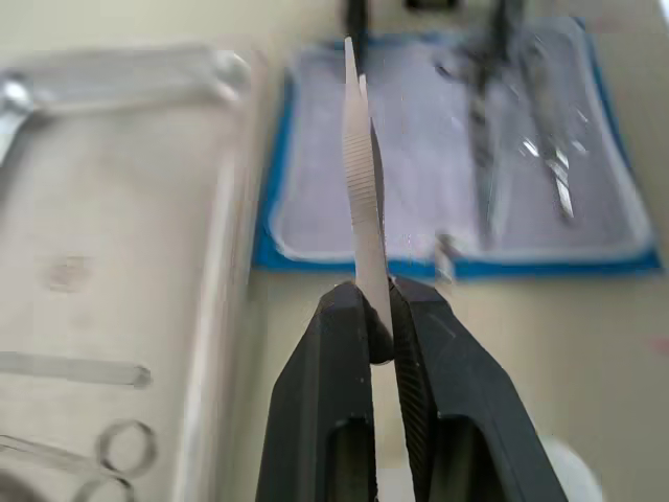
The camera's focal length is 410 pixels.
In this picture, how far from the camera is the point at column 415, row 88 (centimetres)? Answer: 23.6 centimetres.
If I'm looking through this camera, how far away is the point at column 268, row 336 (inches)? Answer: 7.5 inches.
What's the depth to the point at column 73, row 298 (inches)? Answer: 8.8 inches.
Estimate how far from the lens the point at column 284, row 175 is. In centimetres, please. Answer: 21.5 centimetres.
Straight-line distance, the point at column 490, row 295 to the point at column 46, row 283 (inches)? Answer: 9.5 inches.
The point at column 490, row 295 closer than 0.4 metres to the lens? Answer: Yep.
